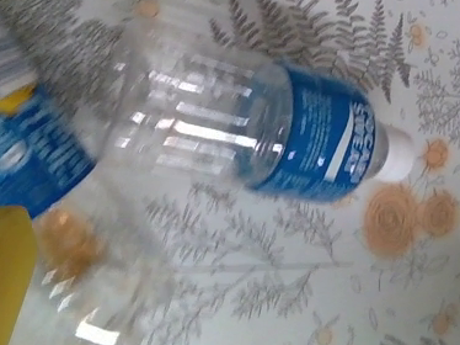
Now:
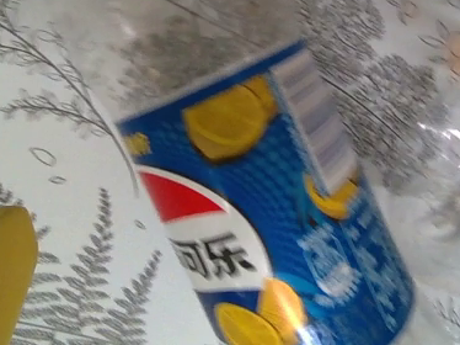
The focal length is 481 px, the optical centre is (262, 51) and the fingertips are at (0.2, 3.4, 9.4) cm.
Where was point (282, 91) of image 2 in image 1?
out of view
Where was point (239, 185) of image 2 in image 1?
out of view
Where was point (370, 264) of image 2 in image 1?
[42, 147]
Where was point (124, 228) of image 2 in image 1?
out of view
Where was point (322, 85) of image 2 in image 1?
[2, 29]
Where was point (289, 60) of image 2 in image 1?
out of view
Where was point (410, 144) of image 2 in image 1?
[109, 83]
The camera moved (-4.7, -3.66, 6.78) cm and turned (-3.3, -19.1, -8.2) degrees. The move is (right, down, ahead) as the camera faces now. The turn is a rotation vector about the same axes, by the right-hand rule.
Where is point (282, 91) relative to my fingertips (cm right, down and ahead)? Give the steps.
Same point in image 1: out of view, so can't triangulate
Depth ≈ 11.2 cm
Right of the camera = (x - centre x) * depth / focal length = (282 - 262) * 11.2 / 481 = 0.5 cm
Down from the camera = (y - centre y) * depth / focal length = (91 - 51) * 11.2 / 481 = 0.9 cm
Offset = (right, down, depth) - fingertips = (0.5, 0.9, 11.2) - (0.2, 3.4, 9.4) = (0.3, -2.5, 1.8) cm
Is that point where the fingertips would close? no
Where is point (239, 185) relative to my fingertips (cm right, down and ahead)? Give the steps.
Same point in image 1: out of view, so can't triangulate
Depth ≈ 10.8 cm
Right of the camera = (x - centre x) * depth / focal length = (239 - 262) * 10.8 / 481 = -0.5 cm
Down from the camera = (y - centre y) * depth / focal length = (185 - 51) * 10.8 / 481 = 3.0 cm
Offset = (right, down, depth) - fingertips = (-0.5, 3.0, 10.8) - (0.2, 3.4, 9.4) = (-0.7, -0.4, 1.4) cm
Is that point where the fingertips would close? maybe
